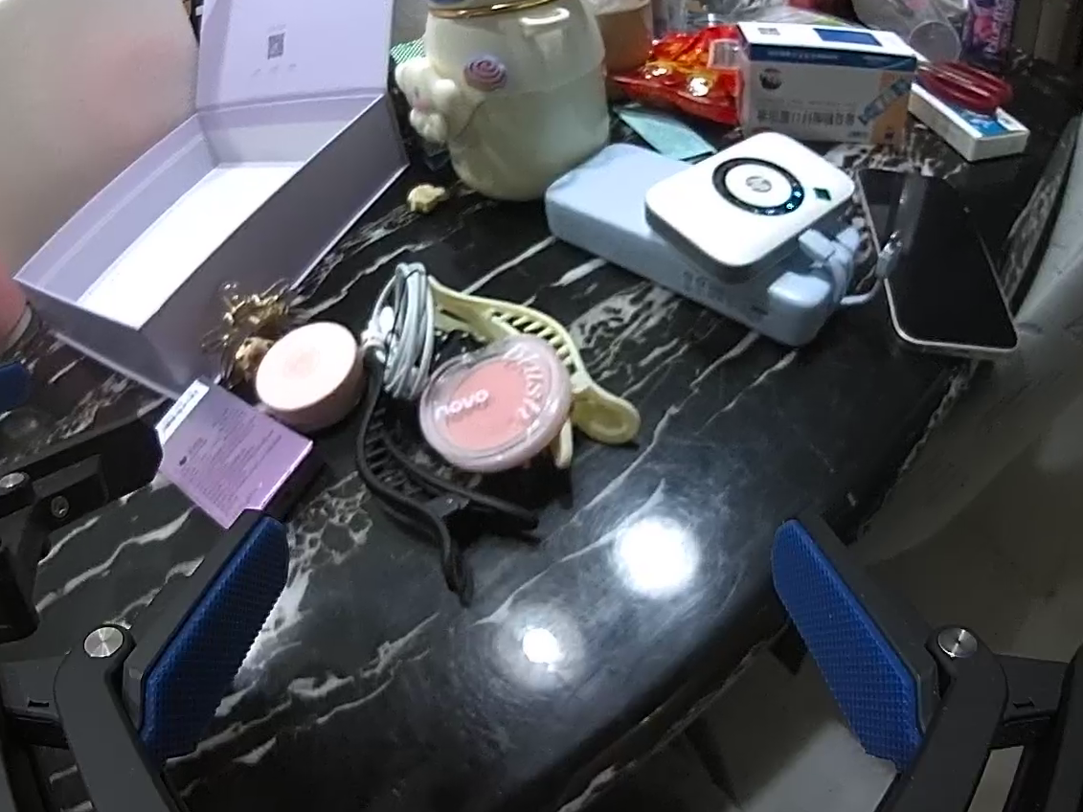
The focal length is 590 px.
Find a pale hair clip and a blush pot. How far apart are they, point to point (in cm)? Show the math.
Pale hair clip: at (592, 405), depth ~ 21.8 cm
Blush pot: at (496, 410), depth ~ 20.5 cm
Gap across the image ~ 3.5 cm
Depth gap = 21.8 - 20.5 = 1.3 cm
Total distance = sqrt(gap across the image**2 + depth gap**2) = sqrt(3.5**2 + 1.3**2) = 3.7 cm
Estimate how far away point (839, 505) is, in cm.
18.8
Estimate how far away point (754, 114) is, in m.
0.344
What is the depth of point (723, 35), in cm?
37.5
